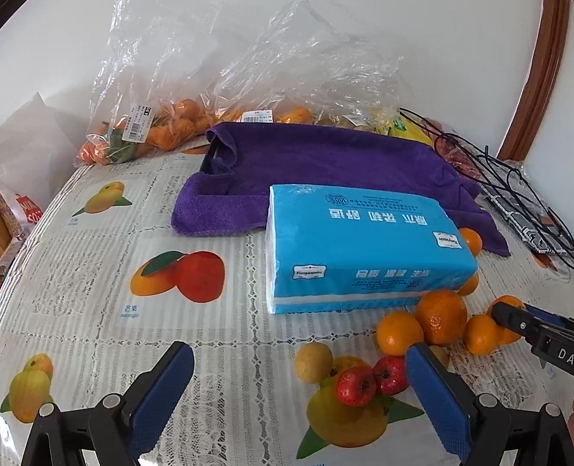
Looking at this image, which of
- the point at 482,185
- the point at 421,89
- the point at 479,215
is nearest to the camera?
the point at 479,215

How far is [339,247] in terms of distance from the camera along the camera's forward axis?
0.157m

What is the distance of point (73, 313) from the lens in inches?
6.43

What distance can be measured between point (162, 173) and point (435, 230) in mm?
314

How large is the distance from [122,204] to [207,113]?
0.217 metres

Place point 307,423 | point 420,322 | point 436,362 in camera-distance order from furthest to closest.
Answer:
point 420,322 → point 307,423 → point 436,362

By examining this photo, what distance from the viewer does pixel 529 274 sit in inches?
9.44

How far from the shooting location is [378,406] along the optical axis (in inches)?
5.27

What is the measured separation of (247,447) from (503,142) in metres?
0.843

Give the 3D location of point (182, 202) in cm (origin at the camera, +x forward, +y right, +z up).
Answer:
(23.0, -9.5, 3.0)

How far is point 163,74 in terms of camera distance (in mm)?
283

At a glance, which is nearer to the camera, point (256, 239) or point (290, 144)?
point (256, 239)

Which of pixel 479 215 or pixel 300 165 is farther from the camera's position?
pixel 300 165

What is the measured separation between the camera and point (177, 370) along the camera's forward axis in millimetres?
88

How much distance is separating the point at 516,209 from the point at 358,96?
0.328 meters

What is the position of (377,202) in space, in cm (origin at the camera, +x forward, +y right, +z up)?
(19.5, 6.8, 2.4)

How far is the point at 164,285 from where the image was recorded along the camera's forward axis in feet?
0.638

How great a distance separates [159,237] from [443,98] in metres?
0.609

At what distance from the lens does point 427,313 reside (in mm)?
160

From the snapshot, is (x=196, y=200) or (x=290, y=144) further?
(x=290, y=144)

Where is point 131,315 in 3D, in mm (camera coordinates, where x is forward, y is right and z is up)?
(172, -120, -58)

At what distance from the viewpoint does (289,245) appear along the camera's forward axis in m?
0.156

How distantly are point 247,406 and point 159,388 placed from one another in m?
0.081
